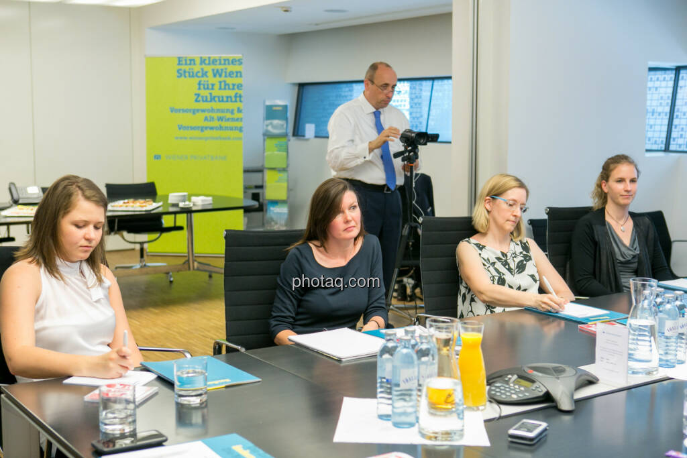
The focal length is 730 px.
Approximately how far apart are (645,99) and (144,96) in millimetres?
5842

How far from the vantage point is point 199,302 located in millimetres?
6328

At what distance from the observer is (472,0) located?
4.66 m

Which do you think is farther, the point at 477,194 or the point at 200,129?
the point at 200,129

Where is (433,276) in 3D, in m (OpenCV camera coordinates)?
(0.42, 0.22, 3.40)

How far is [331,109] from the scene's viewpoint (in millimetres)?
9359

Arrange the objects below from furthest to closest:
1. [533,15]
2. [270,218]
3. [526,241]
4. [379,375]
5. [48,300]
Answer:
1. [270,218]
2. [533,15]
3. [526,241]
4. [48,300]
5. [379,375]

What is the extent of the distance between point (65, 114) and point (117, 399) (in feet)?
24.8

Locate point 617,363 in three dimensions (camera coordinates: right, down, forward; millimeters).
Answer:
(748, 368, 1990)

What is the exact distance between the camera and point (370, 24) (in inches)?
338

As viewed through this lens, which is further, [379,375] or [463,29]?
[463,29]

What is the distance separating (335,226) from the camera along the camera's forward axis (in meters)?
2.85

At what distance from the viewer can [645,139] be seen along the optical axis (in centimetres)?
540

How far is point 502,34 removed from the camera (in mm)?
4555

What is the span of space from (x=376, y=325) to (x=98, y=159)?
6654mm

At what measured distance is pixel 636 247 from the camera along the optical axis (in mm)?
4039

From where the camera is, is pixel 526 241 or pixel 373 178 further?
pixel 373 178

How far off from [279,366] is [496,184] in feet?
5.25

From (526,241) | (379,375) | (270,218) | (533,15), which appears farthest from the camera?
(270,218)

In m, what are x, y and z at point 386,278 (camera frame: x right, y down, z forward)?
(0.29, 0.33, 4.88)

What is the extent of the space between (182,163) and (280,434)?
7.08m

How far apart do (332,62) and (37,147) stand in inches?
143

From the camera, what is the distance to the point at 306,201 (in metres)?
9.71
